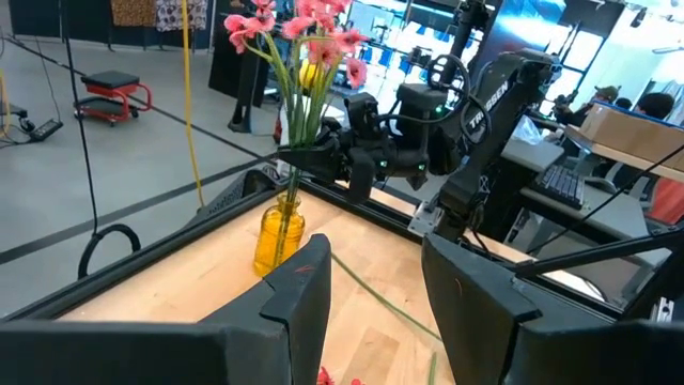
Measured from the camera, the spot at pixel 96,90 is 2.90 metres away.
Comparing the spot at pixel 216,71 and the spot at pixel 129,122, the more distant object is the spot at pixel 216,71.
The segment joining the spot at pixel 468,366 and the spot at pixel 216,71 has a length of 5.34 metres.
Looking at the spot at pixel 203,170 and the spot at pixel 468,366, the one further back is the spot at pixel 203,170.
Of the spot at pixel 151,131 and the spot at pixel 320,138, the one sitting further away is the spot at pixel 151,131.
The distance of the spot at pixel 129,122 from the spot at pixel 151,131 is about 0.24 metres.
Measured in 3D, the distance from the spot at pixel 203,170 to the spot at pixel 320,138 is 2.52 metres.
